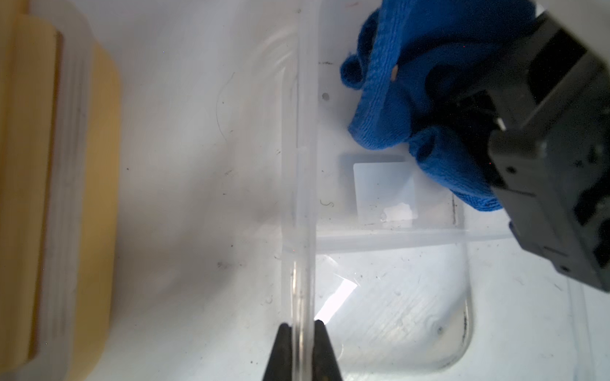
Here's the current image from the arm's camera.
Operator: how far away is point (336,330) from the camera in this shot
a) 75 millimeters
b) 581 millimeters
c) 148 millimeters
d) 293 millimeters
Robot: c)
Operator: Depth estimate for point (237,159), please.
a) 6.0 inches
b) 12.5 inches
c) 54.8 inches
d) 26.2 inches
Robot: a)
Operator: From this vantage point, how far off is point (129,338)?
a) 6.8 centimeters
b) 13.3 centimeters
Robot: b)
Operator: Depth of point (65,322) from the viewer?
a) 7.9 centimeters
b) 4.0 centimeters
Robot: a)
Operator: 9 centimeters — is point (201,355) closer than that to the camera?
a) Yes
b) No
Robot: b)
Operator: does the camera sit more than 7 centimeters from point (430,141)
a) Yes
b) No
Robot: a)
